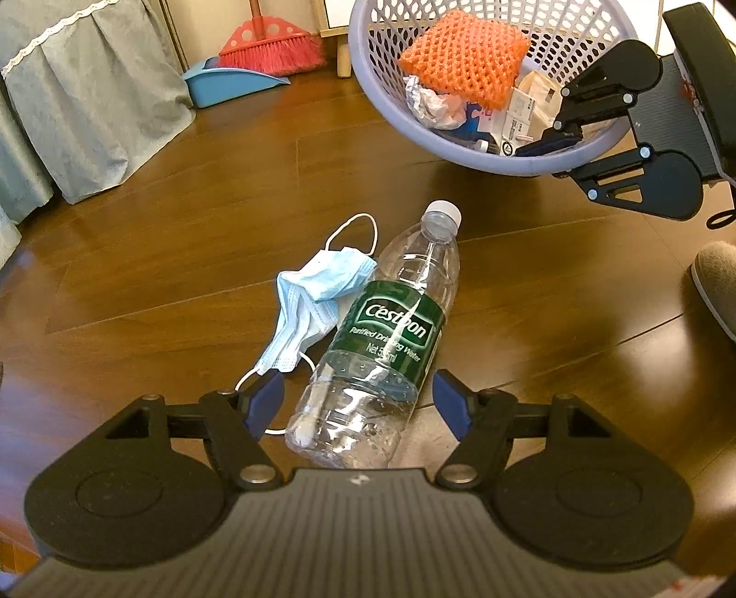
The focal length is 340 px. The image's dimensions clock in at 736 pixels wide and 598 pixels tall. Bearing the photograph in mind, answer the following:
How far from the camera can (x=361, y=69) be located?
21.2 cm

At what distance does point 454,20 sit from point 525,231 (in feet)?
0.672

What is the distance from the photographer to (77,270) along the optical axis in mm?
373

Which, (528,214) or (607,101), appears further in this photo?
(528,214)

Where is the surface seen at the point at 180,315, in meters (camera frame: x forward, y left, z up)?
(0.294, 0.172, -0.026)

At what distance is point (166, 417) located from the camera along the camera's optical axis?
0.077m

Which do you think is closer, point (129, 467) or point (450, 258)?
point (129, 467)

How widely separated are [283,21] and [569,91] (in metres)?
0.737

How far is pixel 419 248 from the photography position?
0.736 feet

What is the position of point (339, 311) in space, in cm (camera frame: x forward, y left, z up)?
(24.7, 1.5, -1.7)

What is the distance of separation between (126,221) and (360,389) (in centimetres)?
45.3

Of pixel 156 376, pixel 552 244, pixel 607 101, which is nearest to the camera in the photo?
pixel 607 101

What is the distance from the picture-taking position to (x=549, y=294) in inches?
10.06

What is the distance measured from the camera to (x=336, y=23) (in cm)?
51.2

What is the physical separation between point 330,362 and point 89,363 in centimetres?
28.5

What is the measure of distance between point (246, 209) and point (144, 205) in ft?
0.672

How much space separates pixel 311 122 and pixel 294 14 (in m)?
0.415

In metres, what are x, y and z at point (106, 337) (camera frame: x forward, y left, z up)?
(0.290, 0.271, -0.052)

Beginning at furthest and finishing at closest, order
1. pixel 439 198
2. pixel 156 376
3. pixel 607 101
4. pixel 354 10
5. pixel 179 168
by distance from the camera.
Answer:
pixel 179 168 → pixel 439 198 → pixel 156 376 → pixel 354 10 → pixel 607 101

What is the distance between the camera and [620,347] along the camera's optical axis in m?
0.214

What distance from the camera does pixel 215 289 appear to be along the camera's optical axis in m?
0.307

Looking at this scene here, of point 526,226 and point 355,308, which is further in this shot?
point 526,226

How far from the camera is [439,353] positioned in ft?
0.790
